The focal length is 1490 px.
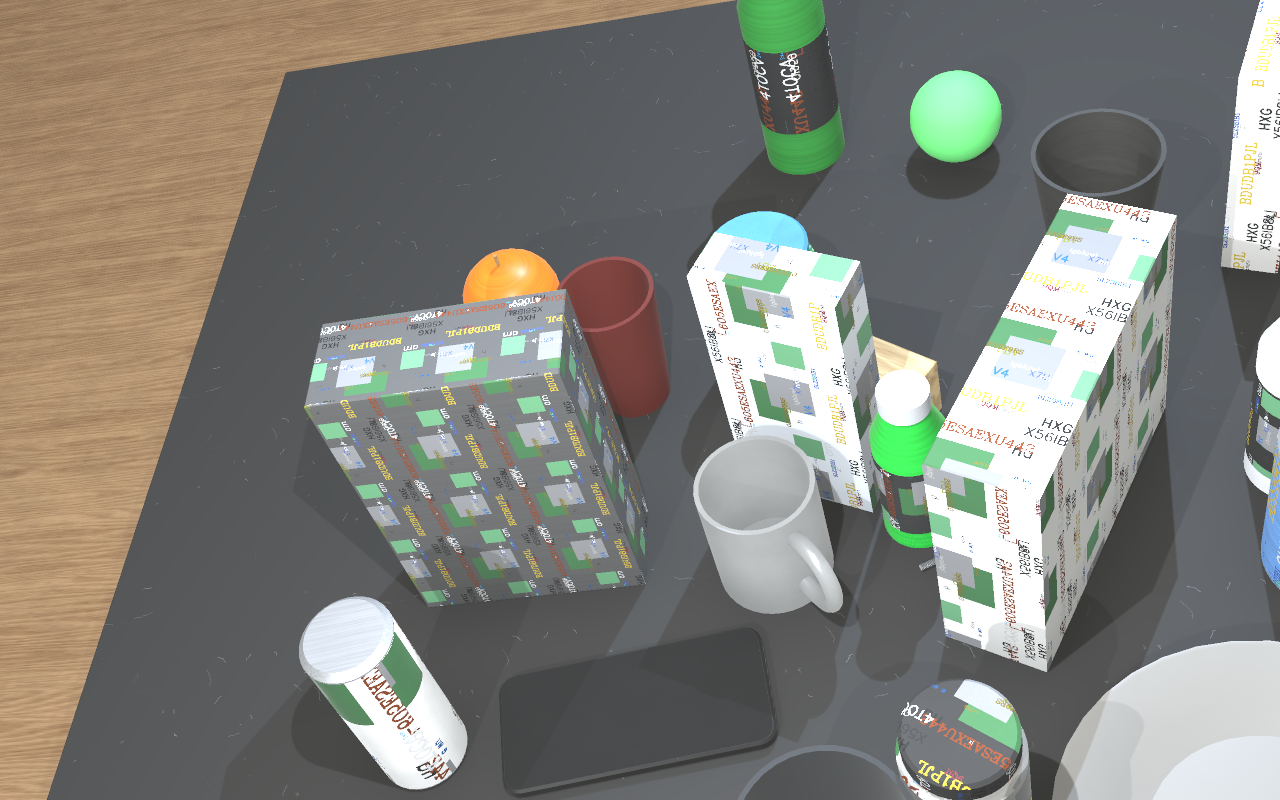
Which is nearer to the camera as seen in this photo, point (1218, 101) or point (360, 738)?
point (360, 738)

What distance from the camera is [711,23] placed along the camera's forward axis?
4.206ft

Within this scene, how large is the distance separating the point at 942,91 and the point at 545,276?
12.29 inches

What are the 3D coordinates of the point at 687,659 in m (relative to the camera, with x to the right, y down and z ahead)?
(0.028, 0.153, 0.875)

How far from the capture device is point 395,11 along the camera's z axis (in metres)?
2.877

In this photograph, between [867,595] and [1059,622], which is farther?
[867,595]

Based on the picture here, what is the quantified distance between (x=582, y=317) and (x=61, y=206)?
202.0cm

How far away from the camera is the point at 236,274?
121.1cm

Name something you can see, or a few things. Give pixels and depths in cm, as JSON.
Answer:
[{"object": "mug", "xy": [761, 500], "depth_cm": 91.7}, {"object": "can", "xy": [383, 692], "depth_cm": 78.8}]

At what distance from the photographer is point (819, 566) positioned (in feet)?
2.699

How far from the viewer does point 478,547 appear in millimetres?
898

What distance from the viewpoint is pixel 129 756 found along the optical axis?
93.1cm

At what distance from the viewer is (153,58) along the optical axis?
2.968m

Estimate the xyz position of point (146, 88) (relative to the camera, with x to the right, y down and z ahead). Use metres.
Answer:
(-0.963, -0.608, 2.903)

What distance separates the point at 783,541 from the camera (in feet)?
2.748

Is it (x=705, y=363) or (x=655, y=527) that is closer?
(x=655, y=527)

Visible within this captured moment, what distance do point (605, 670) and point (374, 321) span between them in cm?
24.7

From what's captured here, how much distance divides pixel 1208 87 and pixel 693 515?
1.672 ft
